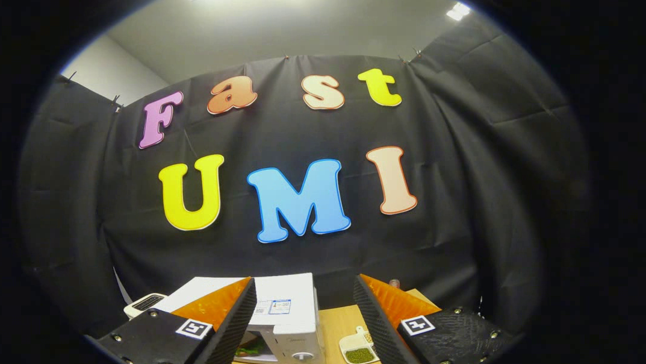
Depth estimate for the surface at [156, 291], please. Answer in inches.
around 18 in

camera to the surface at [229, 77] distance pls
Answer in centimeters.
around 69 cm

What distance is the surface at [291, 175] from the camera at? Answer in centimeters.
around 68 cm

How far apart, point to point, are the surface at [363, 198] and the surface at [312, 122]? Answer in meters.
around 0.38 m

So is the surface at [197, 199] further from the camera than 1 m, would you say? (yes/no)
no

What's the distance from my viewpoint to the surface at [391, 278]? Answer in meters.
around 0.65 m

